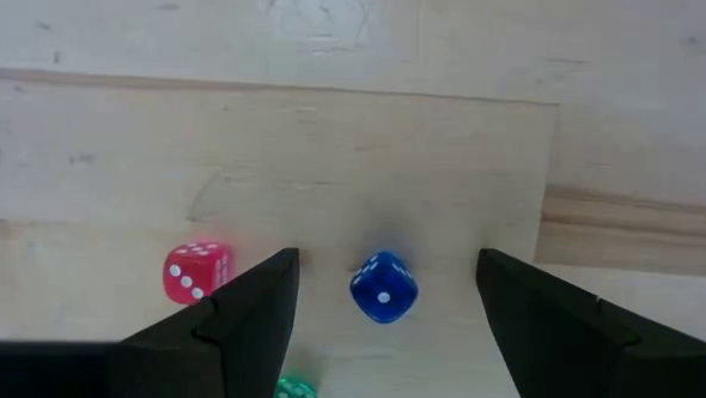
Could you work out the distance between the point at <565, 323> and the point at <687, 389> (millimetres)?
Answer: 22 millimetres
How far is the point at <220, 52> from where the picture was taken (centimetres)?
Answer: 10.4 centimetres
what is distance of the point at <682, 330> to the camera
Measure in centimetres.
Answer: 10.9 centimetres
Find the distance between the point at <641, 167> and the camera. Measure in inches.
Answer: 4.0 inches
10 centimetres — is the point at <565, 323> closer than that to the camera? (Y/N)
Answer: Y
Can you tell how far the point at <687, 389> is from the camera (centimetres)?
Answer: 4.7 centimetres
